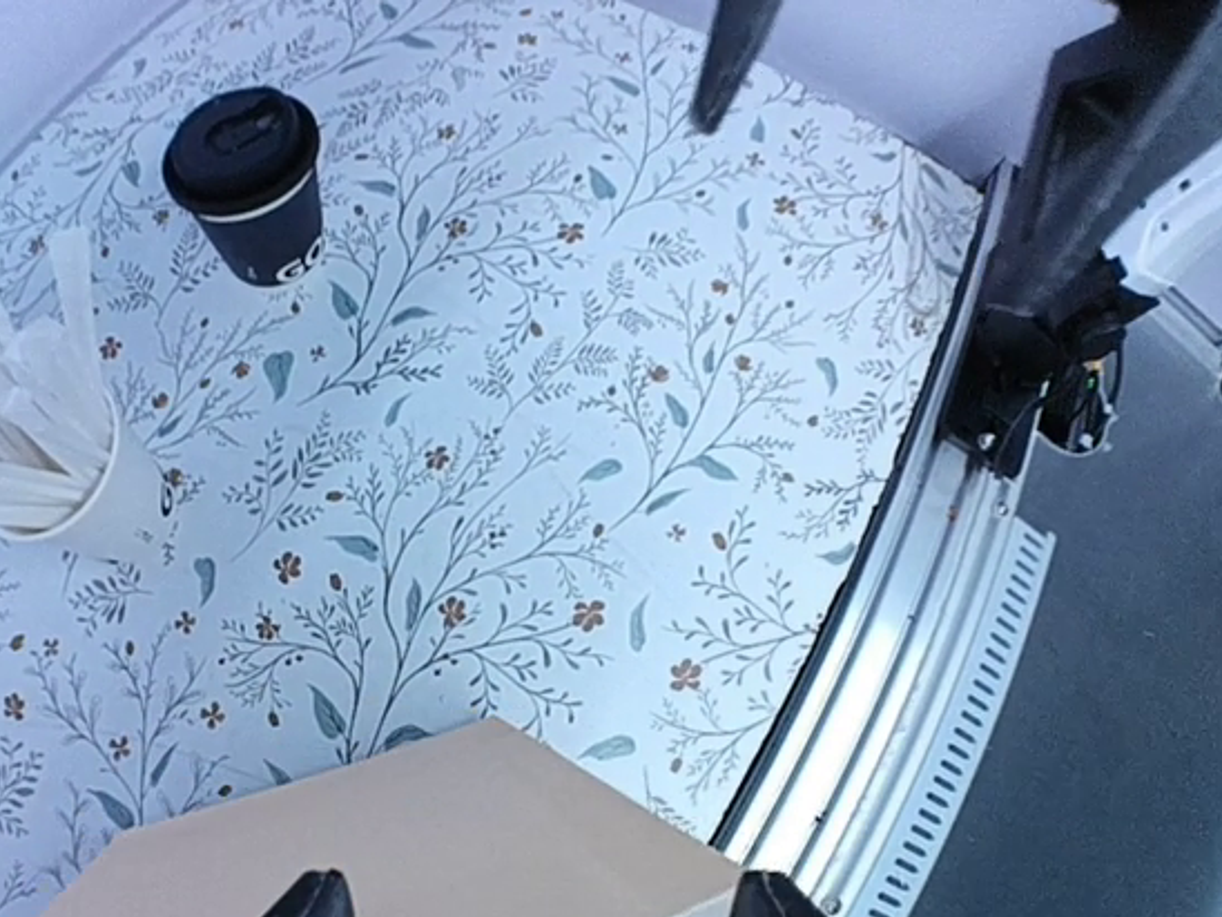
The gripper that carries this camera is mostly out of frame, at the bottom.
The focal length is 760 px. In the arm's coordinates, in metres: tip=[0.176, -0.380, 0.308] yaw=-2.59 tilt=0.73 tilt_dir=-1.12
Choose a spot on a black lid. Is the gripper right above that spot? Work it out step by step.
Black lid: at (239, 155)
Going straight down, the gripper lands at: (496, 780)
Error right in the picture ≈ -0.141 m
Error up in the picture ≈ 0.302 m
Picture right, in the arm's axes = (cos(yaw), sin(yaw)) = (cos(-2.59), sin(-2.59)) = (-0.852, -0.524)
Picture up, in the arm's axes = (-sin(yaw), cos(yaw)) = (0.524, -0.852)
Move = error right × picture right + error up × picture up = -0.141 × (-0.852, -0.524) + 0.302 × (0.524, -0.852) = (0.278, -0.183) m
New position = tip + move = (0.176, -0.380) + (0.278, -0.183) = (0.454, -0.563) m
Distance to move = √(0.278² + (-0.183)²) = 0.333 m
Lined up (within 0.02 m)? 0.333 ≥ 0.02, so no
